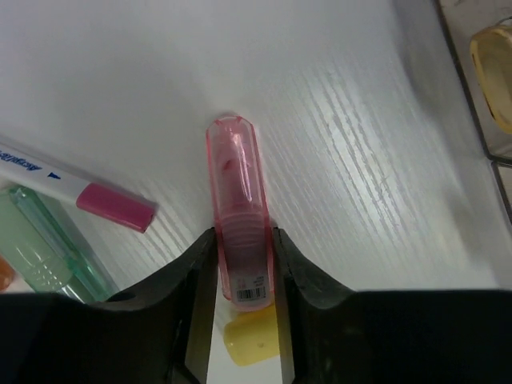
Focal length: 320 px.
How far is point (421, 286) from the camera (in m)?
0.165
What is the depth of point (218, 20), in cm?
12.8
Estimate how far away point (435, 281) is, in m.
0.165
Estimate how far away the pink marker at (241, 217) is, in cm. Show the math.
True size: about 8.7 cm
Endpoints: (231, 116), (251, 310)
Size in the image = sqrt((251 - 231)^2 + (310 - 116)^2) = 195 px
Depth = focal length * true size / size in the image = 320 * 8.7 / 195 = 14.3 cm
